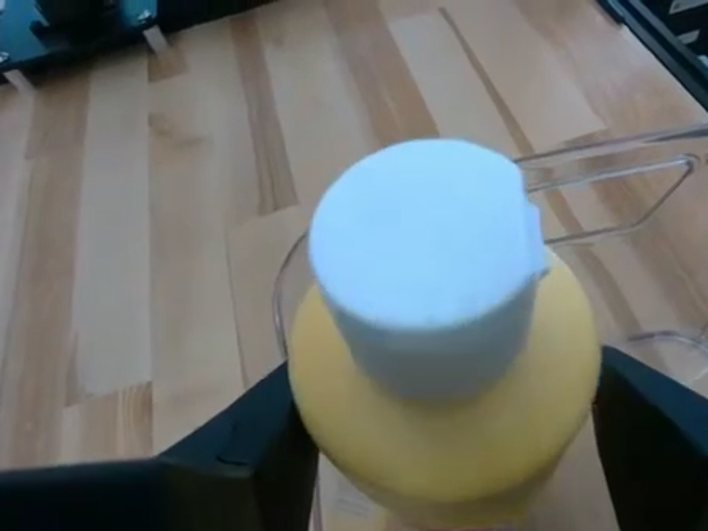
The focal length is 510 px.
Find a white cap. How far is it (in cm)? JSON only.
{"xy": [427, 247], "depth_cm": 5.7}
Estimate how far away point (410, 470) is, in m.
0.07
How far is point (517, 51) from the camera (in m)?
0.34
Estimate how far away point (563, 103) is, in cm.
30.5
